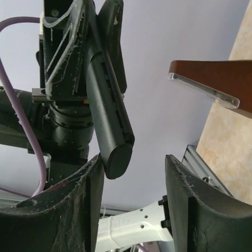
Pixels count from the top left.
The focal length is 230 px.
left or right the remote control seen at [109, 116]: left
